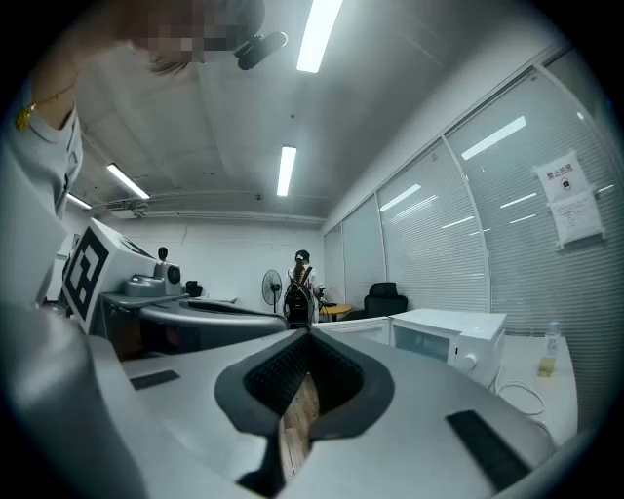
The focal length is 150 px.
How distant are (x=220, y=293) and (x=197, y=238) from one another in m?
1.512

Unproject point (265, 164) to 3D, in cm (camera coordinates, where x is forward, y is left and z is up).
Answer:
(258.9, 93.3, 180.8)

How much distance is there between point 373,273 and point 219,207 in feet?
12.004

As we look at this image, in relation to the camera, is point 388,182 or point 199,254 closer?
point 388,182

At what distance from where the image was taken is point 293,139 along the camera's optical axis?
6.848 ft

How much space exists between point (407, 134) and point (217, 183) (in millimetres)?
3968

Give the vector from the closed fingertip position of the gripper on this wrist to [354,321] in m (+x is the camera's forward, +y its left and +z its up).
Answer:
(0.481, -0.187, -0.232)

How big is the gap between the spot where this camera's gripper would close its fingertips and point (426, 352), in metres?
0.880

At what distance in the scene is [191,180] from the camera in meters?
2.859

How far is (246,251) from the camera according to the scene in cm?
334.2

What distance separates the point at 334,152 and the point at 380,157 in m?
0.988

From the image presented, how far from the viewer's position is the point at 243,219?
11.255 feet

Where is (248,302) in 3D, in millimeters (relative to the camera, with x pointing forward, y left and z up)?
(3181, 1500, -1119)

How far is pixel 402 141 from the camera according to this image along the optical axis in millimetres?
1252

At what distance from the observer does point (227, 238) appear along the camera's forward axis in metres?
3.284

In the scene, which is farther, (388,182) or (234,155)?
(234,155)

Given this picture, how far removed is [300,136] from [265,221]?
2.123 metres

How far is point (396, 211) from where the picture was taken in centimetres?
148.4

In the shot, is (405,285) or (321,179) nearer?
(405,285)

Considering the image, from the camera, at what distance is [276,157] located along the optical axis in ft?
8.011

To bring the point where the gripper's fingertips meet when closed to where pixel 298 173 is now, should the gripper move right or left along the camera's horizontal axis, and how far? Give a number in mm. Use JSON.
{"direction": "left", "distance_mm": 279}

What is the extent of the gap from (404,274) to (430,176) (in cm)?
97.9

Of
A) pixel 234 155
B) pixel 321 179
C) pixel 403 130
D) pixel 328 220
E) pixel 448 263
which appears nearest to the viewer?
pixel 448 263

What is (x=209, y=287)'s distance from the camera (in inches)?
118.51

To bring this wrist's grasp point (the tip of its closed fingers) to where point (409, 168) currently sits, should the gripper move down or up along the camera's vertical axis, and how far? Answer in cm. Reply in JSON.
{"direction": "up", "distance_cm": 96.6}

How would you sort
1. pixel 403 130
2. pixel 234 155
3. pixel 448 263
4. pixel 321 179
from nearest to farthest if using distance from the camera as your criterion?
pixel 448 263
pixel 403 130
pixel 234 155
pixel 321 179

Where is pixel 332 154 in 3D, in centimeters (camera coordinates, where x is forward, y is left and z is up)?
(233.8, -36.9, 181.1)
